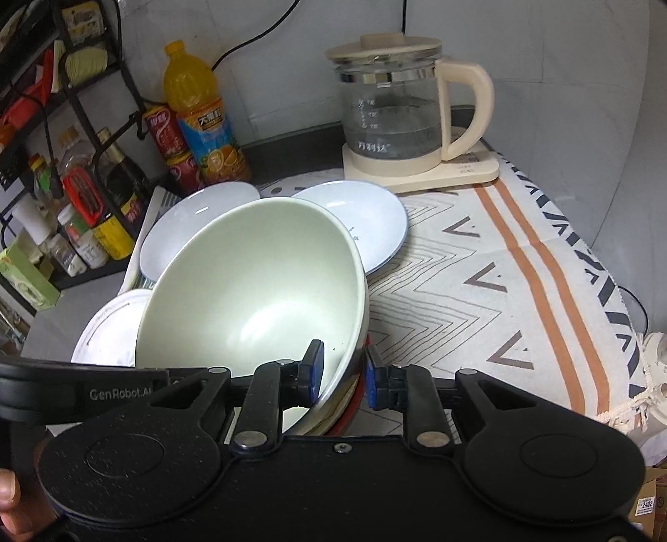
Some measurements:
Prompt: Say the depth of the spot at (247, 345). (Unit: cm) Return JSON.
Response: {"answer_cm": 19.8}

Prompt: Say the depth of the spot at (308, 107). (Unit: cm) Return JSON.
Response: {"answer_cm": 50.2}

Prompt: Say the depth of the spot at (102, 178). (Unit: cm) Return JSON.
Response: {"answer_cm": 34.6}

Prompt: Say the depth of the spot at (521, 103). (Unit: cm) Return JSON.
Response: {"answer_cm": 49.6}

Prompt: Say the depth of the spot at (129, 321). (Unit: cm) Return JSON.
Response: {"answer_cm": 35.0}

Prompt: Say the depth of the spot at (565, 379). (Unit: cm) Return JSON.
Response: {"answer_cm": 22.2}

